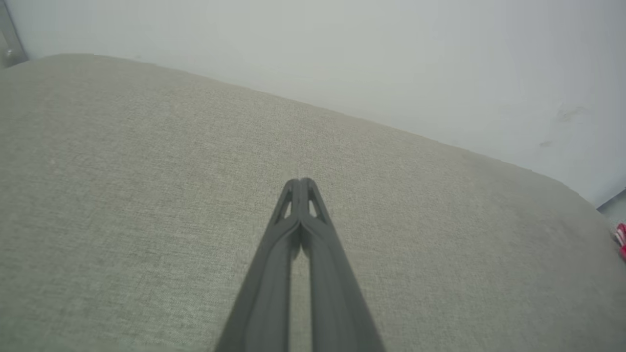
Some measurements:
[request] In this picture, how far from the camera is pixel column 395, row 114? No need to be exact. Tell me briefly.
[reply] Looks like 63 centimetres.
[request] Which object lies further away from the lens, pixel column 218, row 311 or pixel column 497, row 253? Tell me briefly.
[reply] It would be pixel column 497, row 253.
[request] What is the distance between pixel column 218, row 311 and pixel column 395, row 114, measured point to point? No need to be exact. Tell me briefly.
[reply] Straight line: 60 centimetres.
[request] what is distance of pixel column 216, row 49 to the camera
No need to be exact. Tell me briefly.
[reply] Estimated at 53 centimetres.
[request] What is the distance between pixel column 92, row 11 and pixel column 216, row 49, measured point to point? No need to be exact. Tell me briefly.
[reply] Around 27 centimetres.
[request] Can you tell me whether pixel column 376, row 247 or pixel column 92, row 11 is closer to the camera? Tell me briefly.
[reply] The nearer one is pixel column 376, row 247.
